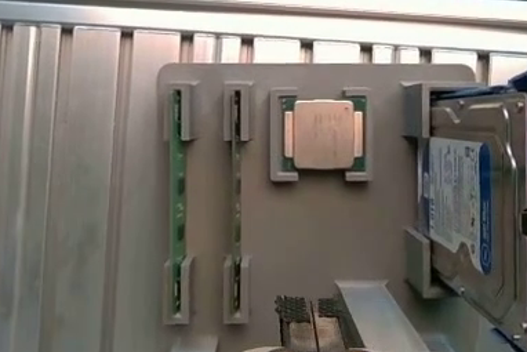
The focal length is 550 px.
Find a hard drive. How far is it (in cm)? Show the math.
Pixel: (498, 214)
Opposite edges: (497, 328), (505, 92)
Span in pixels = √((505 - 497)² + (328 - 92)²) = 236 px
True span ≈ 10.1 cm
Depth = focal length × true span / span in pixels = 550 × 10.1 / 236 = 23.5 cm
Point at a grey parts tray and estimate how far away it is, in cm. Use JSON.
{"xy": [311, 228], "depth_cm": 35.2}
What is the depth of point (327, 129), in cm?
34.0
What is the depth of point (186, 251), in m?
0.348
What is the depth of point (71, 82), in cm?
35.7
